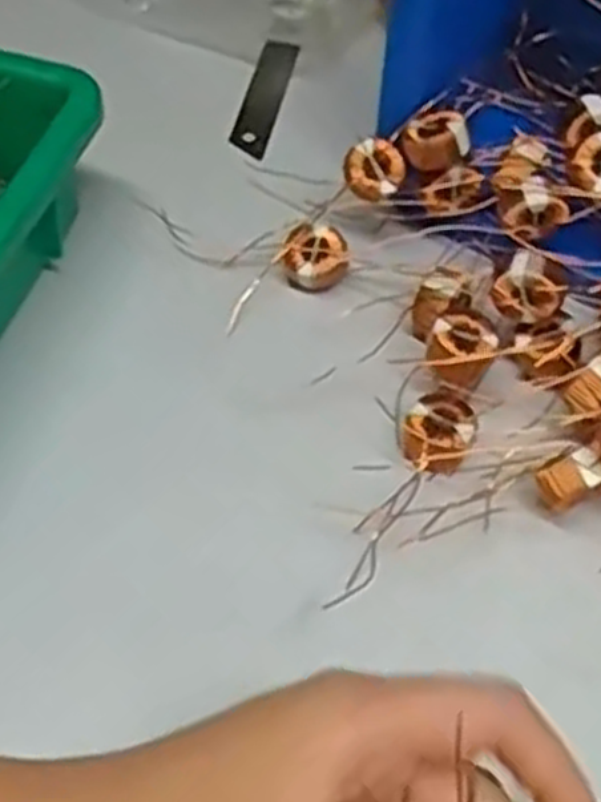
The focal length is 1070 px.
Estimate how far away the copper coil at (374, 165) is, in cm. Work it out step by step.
Opposite edges: (374, 136), (374, 202)
Actual span ≈ 2.5 cm
Span in the image = 202 - 136 = 66 px
Distance from the camera = focal length * actual span / span in the image = 1070 * 2.5 / 66 = 40.5 cm
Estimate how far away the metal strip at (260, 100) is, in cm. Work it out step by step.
Opposite edges: (284, 42), (245, 153)
Actual span ≈ 5.4 cm
Span in the image = sqrt((284 - 245)^2 + (153 - 42)^2) = 118 px
Distance from the camera = focal length * actual span / span in the image = 1070 * 5.4 / 118 = 49.0 cm
